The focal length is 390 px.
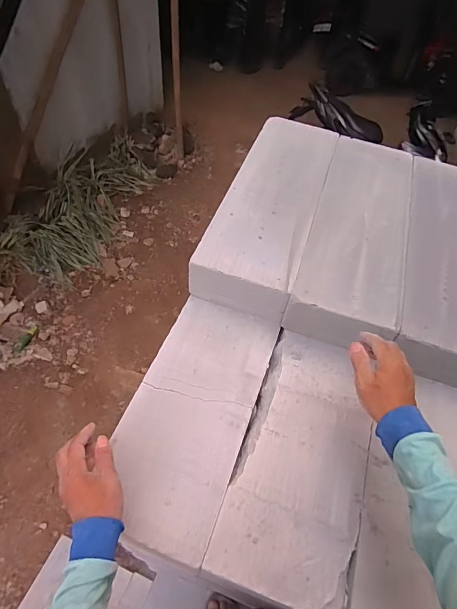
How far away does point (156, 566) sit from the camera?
49.85 inches

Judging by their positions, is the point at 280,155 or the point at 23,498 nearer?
the point at 280,155

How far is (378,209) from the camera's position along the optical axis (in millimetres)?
851

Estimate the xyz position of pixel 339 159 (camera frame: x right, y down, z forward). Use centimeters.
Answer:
(27.4, -35.7, 94.6)

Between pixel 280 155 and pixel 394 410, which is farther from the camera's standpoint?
pixel 280 155

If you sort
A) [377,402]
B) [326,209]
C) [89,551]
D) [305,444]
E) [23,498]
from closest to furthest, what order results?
1. [89,551]
2. [377,402]
3. [305,444]
4. [326,209]
5. [23,498]

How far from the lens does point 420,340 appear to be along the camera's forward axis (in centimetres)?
66.0

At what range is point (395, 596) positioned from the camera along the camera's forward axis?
520mm

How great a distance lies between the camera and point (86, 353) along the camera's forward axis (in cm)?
276.4

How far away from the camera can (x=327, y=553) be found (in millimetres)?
543

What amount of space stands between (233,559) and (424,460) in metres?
0.293

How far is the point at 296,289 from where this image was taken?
702mm

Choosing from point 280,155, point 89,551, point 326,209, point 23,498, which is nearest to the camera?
point 89,551

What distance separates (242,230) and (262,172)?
7.60 inches

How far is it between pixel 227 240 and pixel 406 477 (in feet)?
1.655

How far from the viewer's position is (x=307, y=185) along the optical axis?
868 mm

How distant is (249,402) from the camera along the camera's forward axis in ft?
2.181

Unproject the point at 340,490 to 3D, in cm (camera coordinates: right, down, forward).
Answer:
(17.4, 28.7, 59.7)

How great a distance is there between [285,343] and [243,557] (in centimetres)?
36.3

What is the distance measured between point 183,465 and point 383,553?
1.025ft

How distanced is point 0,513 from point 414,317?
2423mm

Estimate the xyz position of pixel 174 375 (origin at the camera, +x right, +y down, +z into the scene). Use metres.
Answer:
(-0.095, 0.126, 0.683)

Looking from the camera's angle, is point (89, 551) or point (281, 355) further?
point (281, 355)
